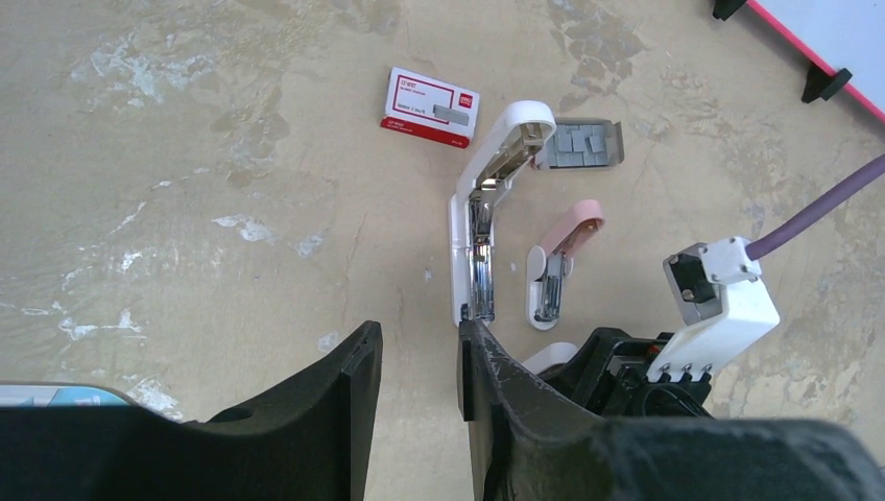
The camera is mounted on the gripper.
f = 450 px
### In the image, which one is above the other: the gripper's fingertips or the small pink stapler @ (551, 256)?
The small pink stapler @ (551, 256).

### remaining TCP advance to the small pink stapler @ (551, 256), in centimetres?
14.9

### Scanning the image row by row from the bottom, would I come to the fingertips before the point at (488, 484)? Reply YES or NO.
NO.

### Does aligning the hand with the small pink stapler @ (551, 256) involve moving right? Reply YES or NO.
YES.

